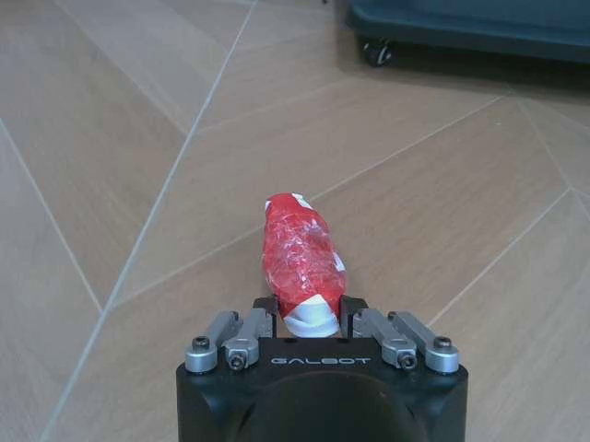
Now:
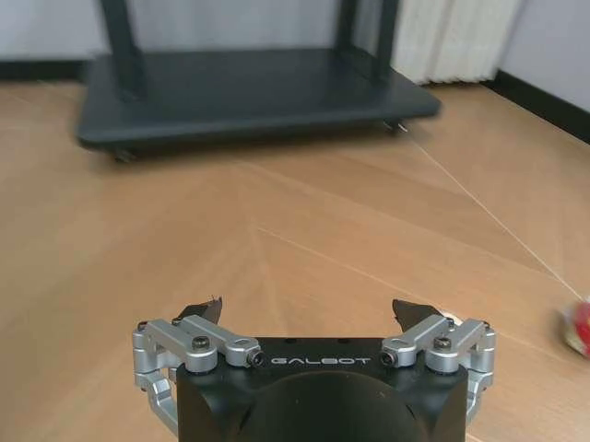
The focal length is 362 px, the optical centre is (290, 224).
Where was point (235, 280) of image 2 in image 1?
[567, 261]
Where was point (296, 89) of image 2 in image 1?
out of view
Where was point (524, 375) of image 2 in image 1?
out of view
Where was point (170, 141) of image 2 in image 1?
[461, 43]
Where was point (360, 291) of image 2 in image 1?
out of view
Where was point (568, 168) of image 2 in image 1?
out of view
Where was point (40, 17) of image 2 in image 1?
out of view
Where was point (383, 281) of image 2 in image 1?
out of view
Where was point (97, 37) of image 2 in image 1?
out of view
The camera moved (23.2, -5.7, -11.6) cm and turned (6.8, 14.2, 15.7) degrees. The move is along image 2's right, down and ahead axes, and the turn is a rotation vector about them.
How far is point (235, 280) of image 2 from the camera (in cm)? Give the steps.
Same point in image 1: (567, 261)
Lens distortion: small
With the camera's turn undone = (567, 261) rotated by (-6.8, -14.2, -15.7) degrees = (452, 241)
Shift in x = 452 − 235 = 217 px
Pixels from centre = 452 − 290 = 162 px
Depth = (focal length × move right − pixels from centre × move ahead) ÷ shift = (362 × 23.2 − 162 × (-11.6)) ÷ 217 = (8398.4 − (-1879.2)) ÷ 217 = 10277.6 ÷ 217 = 47.4 cm
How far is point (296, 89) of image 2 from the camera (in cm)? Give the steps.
Same point in image 1: out of view, so can't triangulate
Estimated depth ≈ 75.5 cm
